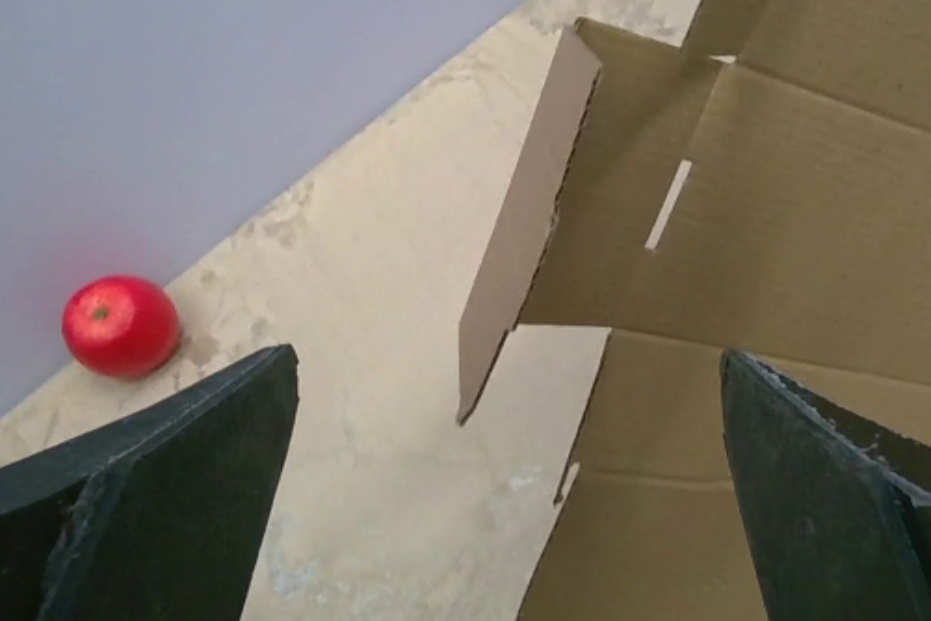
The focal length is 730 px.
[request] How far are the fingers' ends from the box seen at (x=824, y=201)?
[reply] approximately 13.1 cm
